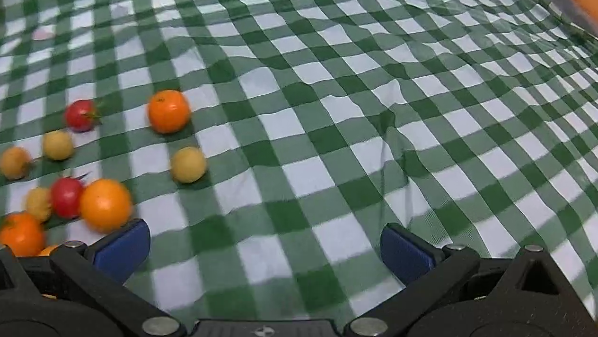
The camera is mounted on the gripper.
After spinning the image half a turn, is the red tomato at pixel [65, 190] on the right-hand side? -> Yes
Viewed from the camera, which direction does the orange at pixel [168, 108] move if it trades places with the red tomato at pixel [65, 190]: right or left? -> Left
